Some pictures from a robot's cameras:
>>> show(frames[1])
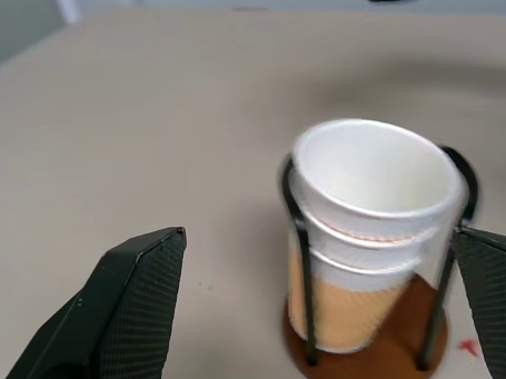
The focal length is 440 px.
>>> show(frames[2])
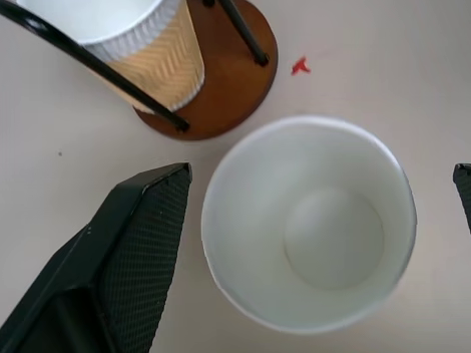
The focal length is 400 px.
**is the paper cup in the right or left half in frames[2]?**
right

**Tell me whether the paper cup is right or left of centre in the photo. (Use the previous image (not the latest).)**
right

